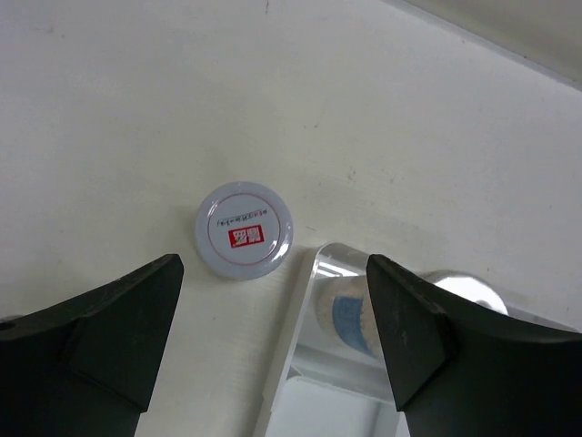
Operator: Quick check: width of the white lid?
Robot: 6.0 cm, roughly.
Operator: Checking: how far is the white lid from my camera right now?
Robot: Somewhere near 21.6 cm.
